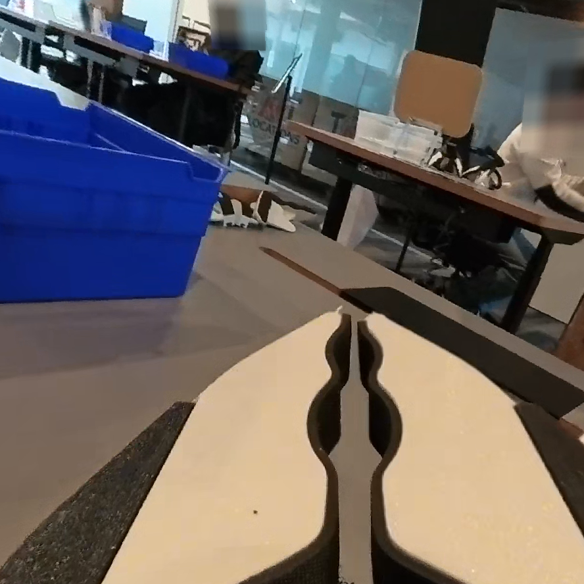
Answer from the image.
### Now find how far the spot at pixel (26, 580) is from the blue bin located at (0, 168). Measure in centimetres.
28.4 cm

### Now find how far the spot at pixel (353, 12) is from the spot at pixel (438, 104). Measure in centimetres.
347.3 cm

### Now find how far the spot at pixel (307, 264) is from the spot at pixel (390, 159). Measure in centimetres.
141.7 cm

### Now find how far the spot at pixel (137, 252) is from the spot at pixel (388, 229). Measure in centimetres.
476.6 cm

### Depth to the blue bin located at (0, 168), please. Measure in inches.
12.1 in

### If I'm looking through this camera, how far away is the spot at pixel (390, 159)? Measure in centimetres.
192.8 cm

